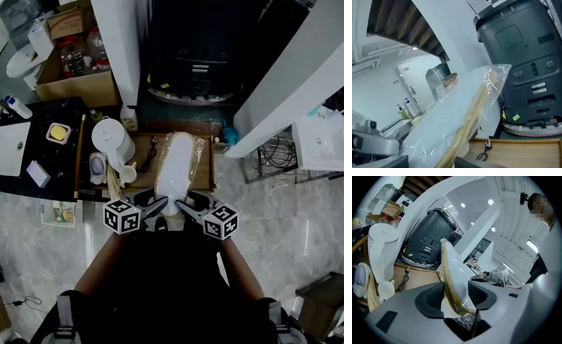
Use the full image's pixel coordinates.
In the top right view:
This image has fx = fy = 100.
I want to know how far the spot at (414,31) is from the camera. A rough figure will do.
About 207 centimeters.

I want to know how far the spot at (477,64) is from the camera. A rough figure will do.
About 93 centimeters.

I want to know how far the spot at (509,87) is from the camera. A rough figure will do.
About 76 centimeters.

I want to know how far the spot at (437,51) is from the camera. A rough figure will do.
About 282 centimeters.

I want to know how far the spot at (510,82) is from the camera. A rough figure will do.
About 75 centimeters.

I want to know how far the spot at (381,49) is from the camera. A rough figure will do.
About 231 centimeters.

